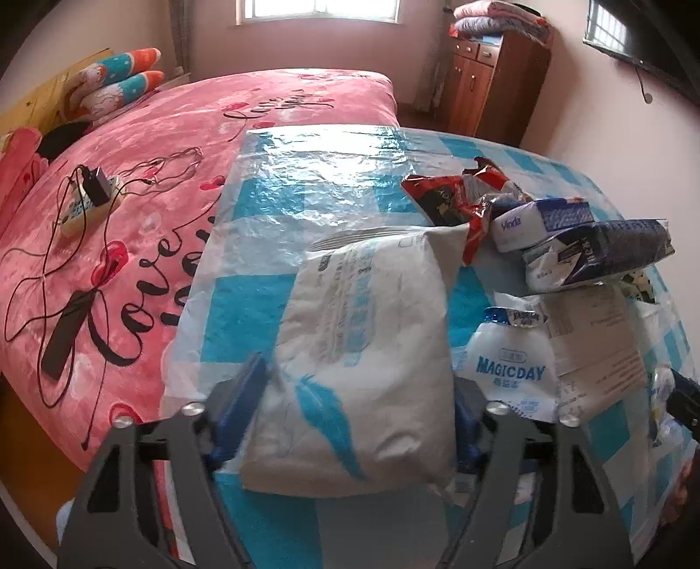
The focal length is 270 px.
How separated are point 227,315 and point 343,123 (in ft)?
1.850

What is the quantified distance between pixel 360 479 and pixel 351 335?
52mm

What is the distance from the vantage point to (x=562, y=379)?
0.366 ft

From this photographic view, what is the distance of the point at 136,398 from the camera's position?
18.3 centimetres

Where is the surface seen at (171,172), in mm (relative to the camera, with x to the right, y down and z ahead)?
(-354, -231, 424)

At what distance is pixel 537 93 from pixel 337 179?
156.3 centimetres

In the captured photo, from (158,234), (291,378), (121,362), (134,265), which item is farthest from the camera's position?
(158,234)

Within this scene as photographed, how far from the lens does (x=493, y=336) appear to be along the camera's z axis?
0.384ft

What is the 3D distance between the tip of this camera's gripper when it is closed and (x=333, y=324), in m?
0.033

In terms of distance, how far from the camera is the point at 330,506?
3.73 inches

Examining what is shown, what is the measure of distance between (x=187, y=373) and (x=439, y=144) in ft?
1.260

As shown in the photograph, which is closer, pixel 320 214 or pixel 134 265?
pixel 320 214

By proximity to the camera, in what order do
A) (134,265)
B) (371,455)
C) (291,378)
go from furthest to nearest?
1. (134,265)
2. (291,378)
3. (371,455)

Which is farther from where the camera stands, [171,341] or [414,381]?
[171,341]

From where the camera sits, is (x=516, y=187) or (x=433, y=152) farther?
(x=433, y=152)

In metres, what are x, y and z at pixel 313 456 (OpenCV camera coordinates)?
(-0.010, 0.054, 0.073)

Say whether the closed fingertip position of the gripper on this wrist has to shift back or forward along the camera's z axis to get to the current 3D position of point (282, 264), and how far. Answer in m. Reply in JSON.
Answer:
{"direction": "forward", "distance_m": 0.047}

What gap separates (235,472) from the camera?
0.100m

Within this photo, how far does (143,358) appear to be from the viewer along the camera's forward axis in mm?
212

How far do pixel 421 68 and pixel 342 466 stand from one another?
2.618 m

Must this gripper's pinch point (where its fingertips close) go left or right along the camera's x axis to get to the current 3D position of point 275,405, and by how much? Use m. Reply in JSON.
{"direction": "left", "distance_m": 0.025}

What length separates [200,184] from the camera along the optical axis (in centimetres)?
39.4

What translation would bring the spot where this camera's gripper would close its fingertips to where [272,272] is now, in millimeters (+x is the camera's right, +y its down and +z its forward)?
(-48, -44, 42)

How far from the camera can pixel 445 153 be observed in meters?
0.305

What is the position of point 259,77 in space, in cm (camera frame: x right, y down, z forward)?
(-44.6, -107.6, 102.0)

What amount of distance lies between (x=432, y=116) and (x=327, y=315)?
2468 mm

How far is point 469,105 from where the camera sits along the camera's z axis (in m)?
1.222
